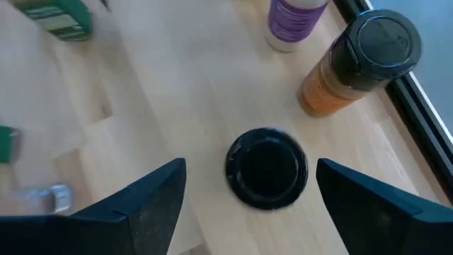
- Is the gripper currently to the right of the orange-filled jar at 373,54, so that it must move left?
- no
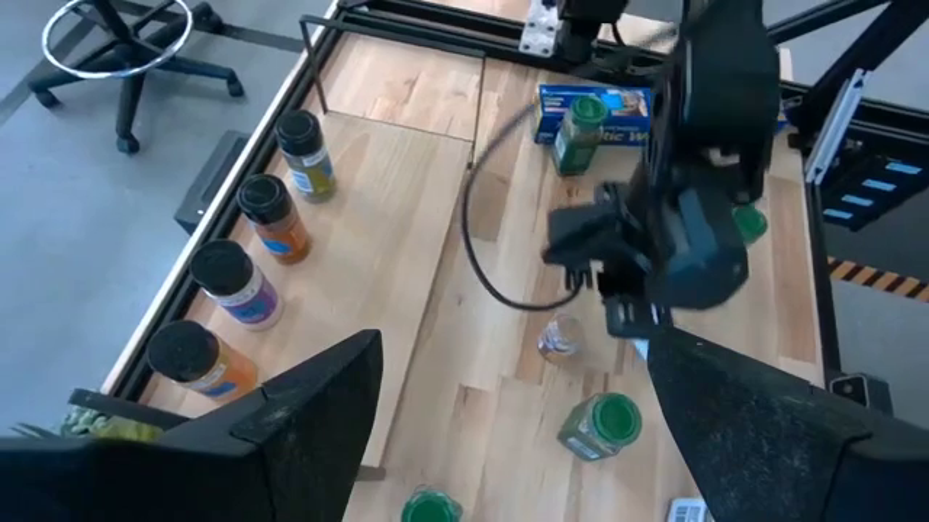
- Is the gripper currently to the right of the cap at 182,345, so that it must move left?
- yes
